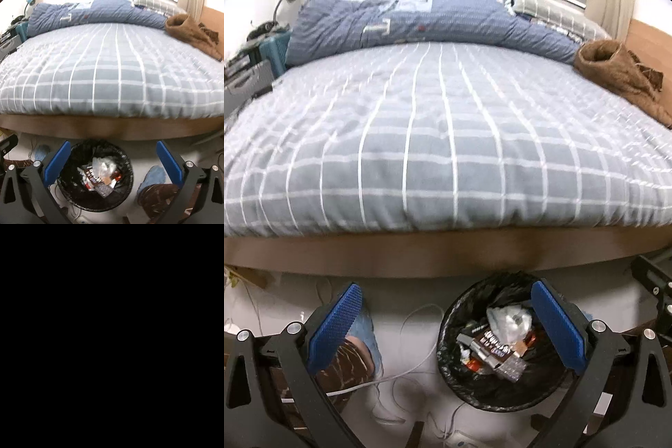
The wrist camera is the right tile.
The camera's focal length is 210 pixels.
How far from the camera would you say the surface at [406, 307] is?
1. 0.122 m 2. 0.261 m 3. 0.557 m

2

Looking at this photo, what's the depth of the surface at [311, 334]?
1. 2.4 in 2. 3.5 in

1

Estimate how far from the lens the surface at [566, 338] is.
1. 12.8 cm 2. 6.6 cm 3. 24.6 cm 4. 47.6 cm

2

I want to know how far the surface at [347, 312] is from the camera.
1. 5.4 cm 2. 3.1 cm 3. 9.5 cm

3

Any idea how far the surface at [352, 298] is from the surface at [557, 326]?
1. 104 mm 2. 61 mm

1

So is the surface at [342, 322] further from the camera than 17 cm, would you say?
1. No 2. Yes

1

